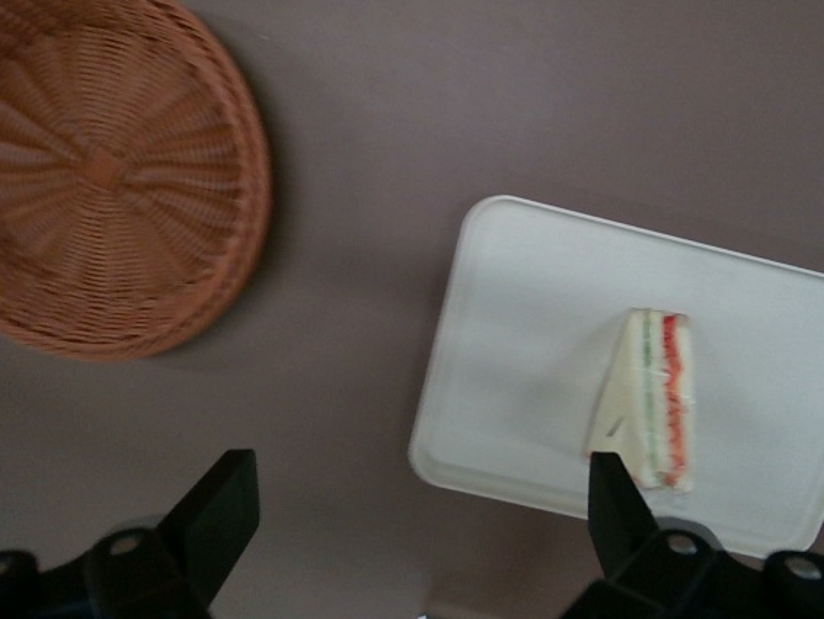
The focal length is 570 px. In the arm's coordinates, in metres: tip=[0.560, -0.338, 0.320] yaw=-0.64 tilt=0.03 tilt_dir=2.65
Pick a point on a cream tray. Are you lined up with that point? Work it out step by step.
Cream tray: pixel (524, 359)
Where the gripper would land: (462, 275)
Gap right in the picture ≈ 0.053 m
Gap up in the picture ≈ -0.076 m
Picture right, in the arm's axes = (cos(yaw), sin(yaw)) = (cos(-0.64), sin(-0.64)) = (0.802, -0.597)
Picture up, in the arm's axes = (-sin(yaw), cos(yaw)) = (0.597, 0.802)
Move = gap right × picture right + gap up × picture up = 0.053 × (0.802, -0.597) + (-0.076) × (0.597, 0.802) = (-0.003, -0.093) m
New position = tip + move = (0.560, -0.338) + (-0.003, -0.093) = (0.557, -0.431) m
Length of the move = √((-0.003)² + (-0.093)²) = 0.093 m
Lined up (within 0.02 m)? 0.093 ≥ 0.02, so no
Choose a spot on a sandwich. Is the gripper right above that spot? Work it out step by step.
Sandwich: pixel (658, 398)
Where the gripper would land: (462, 275)
Gap right in the picture ≈ 0.152 m
Gap up in the picture ≈ -0.090 m
Picture right, in the arm's axes = (cos(yaw), sin(yaw)) = (cos(-0.64), sin(-0.64)) = (0.802, -0.597)
Picture up, in the arm's axes = (-sin(yaw), cos(yaw)) = (0.597, 0.802)
Move = gap right × picture right + gap up × picture up = 0.152 × (0.802, -0.597) + (-0.090) × (0.597, 0.802) = (0.068, -0.163) m
New position = tip + move = (0.560, -0.338) + (0.068, -0.163) = (0.628, -0.501) m
Length of the move = √(0.068² + (-0.163)²) = 0.177 m
Lined up (within 0.02 m)? 0.177 ≥ 0.02, so no
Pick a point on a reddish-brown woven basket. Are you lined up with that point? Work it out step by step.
Reddish-brown woven basket: pixel (102, 168)
Where the gripper would land: (462, 275)
Gap right in the picture ≈ -0.289 m
Gap up in the picture ≈ 0.093 m
Picture right, in the arm's axes = (cos(yaw), sin(yaw)) = (cos(-0.64), sin(-0.64)) = (0.802, -0.597)
Picture up, in the arm's axes = (-sin(yaw), cos(yaw)) = (0.597, 0.802)
Move = gap right × picture right + gap up × picture up = -0.289 × (0.802, -0.597) + 0.093 × (0.597, 0.802) = (-0.176, 0.247) m
New position = tip + move = (0.560, -0.338) + (-0.176, 0.247) = (0.384, -0.091) m
Length of the move = √((-0.176)² + 0.247²) = 0.303 m
Lined up (within 0.02 m)? 0.303 ≥ 0.02, so no
